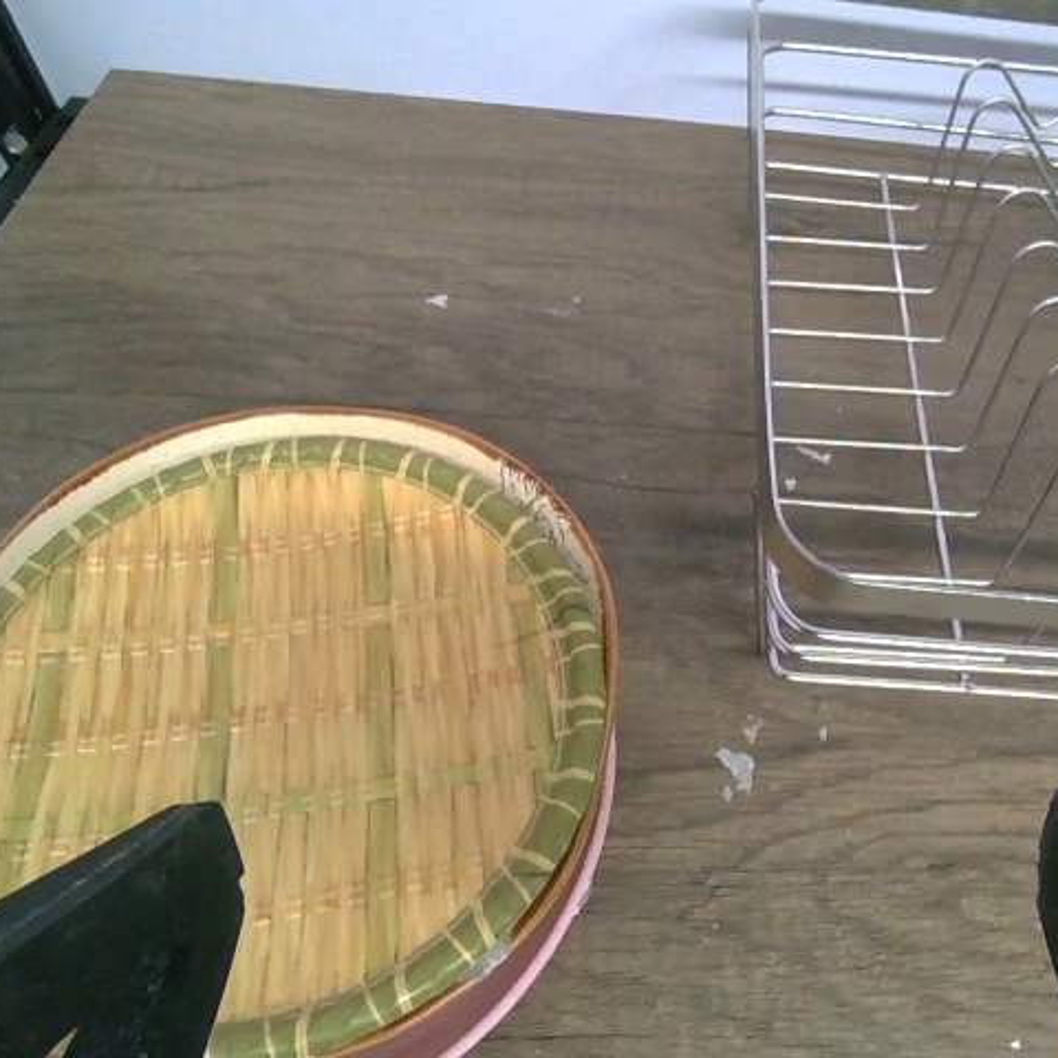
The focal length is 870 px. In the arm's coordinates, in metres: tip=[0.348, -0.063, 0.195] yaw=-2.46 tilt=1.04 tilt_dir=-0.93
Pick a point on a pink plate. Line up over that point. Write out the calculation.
Pink plate: pixel (558, 915)
Going straight down, the gripper lands at: (591, 1023)
Error right in the picture ≈ -0.010 m
Error up in the picture ≈ 0.022 m
Picture right, in the arm's axes = (cos(yaw), sin(yaw)) = (cos(-2.46), sin(-2.46)) = (-0.777, -0.630)
Picture up, in the arm's axes = (-sin(yaw), cos(yaw)) = (0.630, -0.777)
Move = error right × picture right + error up × picture up = -0.010 × (-0.777, -0.630) + 0.022 × (0.630, -0.777) = (0.022, -0.011) m
New position = tip + move = (0.348, -0.063) + (0.022, -0.011) = (0.370, -0.074) m
Distance to move = √(0.022² + (-0.011)²) = 0.025 m
Lined up already (within 0.02 m)? 0.025 ≥ 0.02, so no
